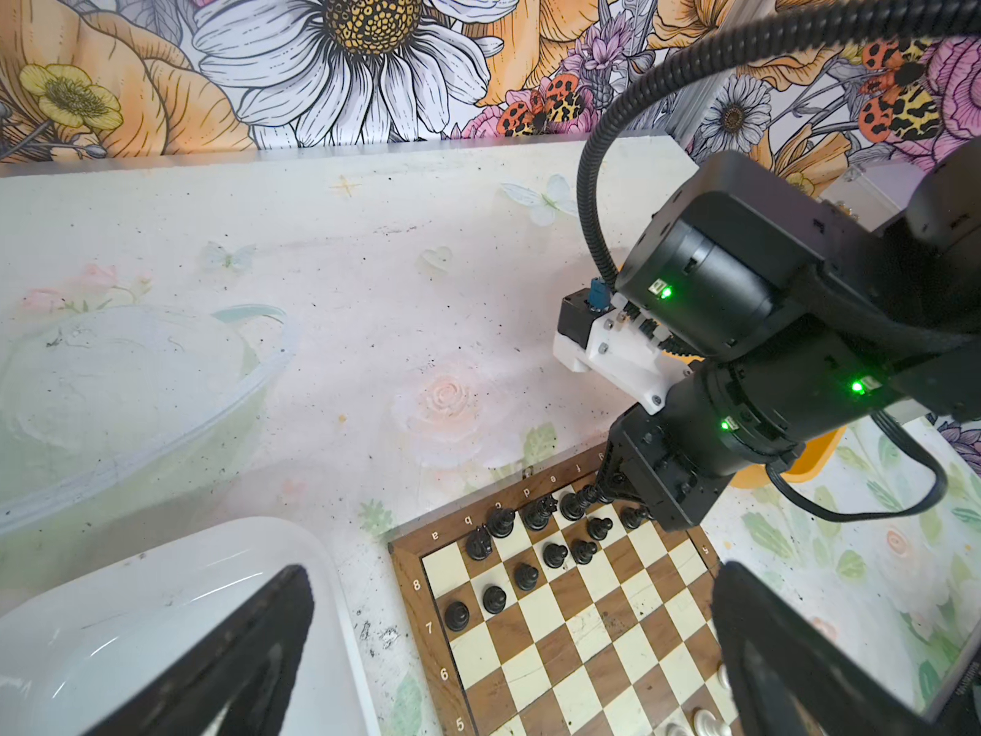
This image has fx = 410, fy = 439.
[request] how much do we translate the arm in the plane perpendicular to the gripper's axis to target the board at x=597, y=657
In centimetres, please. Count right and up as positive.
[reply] 5.8, -21.3
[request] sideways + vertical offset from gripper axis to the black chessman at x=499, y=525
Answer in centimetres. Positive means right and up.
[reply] -0.9, -14.9
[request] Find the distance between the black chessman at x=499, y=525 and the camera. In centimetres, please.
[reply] 29.8
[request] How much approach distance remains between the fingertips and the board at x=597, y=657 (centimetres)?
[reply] 10.4
